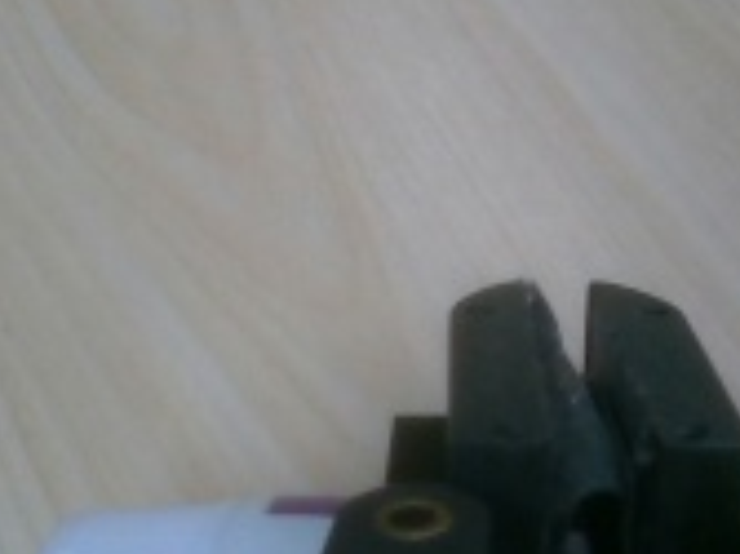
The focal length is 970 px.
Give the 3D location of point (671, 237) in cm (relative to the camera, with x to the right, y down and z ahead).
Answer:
(4.4, -0.6, 13.8)

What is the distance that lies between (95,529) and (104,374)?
0.038 metres

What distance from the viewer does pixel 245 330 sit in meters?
0.139

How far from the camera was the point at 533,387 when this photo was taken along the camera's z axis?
83mm

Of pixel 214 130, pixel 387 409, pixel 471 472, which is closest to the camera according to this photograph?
pixel 471 472

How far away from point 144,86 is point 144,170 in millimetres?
16

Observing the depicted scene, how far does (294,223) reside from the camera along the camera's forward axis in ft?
0.475

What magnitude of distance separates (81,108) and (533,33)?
73 millimetres

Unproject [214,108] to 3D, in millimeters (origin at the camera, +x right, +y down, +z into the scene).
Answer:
(-24, -26, 155)

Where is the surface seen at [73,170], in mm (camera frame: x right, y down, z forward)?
(-45, -16, 153)

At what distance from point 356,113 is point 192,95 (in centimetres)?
2.6

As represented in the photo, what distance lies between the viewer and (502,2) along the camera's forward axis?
157 millimetres

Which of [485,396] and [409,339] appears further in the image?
[409,339]

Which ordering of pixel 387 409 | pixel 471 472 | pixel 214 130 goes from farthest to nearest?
pixel 214 130 → pixel 387 409 → pixel 471 472

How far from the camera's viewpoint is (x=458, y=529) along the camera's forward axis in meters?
0.069

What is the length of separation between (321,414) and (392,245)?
0.027 meters

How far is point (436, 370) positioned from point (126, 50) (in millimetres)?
74

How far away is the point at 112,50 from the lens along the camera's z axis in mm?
161

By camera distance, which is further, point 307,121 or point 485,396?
point 307,121

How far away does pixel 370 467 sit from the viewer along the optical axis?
12.9cm

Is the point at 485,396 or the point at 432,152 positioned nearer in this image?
the point at 485,396

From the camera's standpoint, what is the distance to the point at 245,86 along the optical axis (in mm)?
156

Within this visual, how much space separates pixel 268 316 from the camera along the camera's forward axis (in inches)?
5.48
